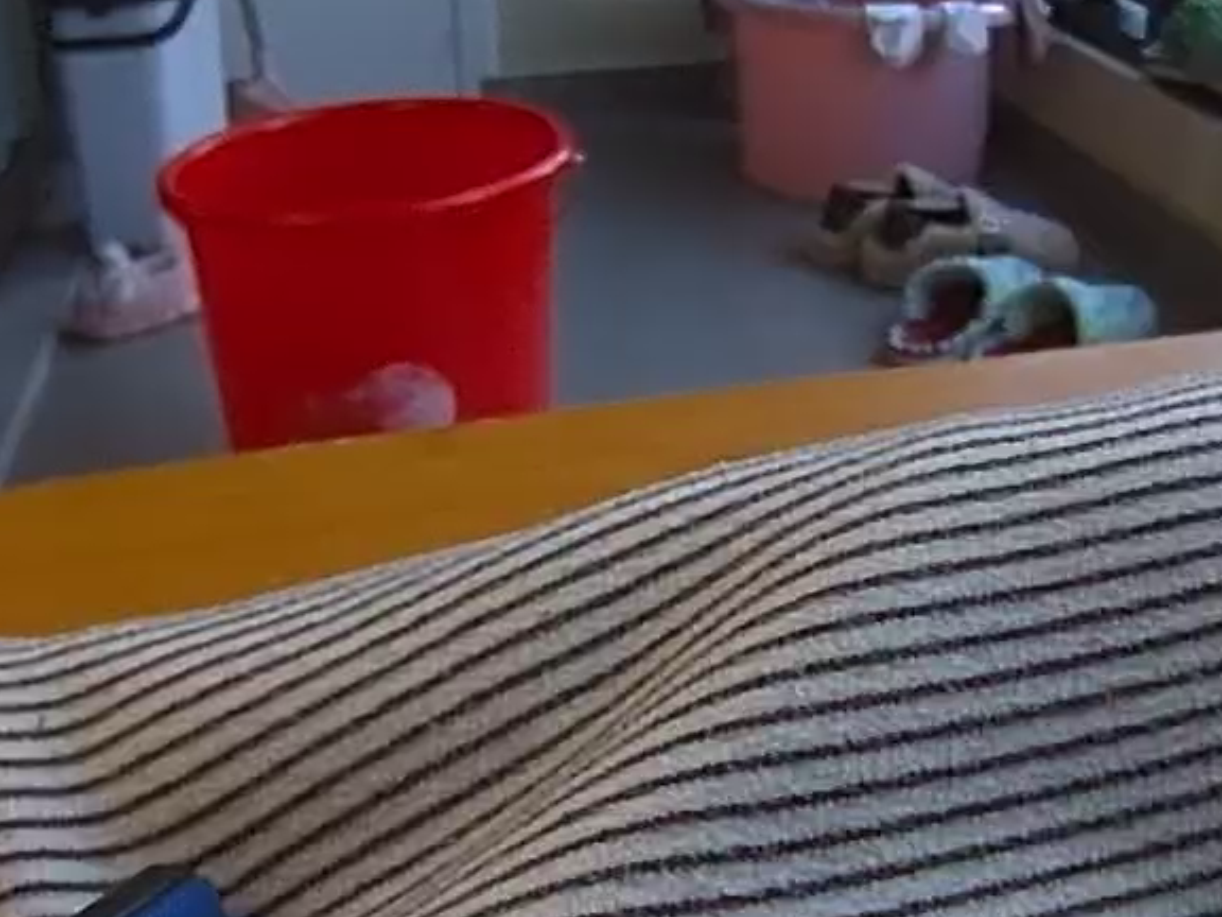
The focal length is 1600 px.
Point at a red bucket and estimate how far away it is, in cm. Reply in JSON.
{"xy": [368, 247], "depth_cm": 111.1}
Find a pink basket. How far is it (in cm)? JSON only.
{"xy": [828, 113], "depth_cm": 198.8}
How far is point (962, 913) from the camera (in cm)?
13.3
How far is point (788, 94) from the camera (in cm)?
201.3
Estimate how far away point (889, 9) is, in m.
1.873
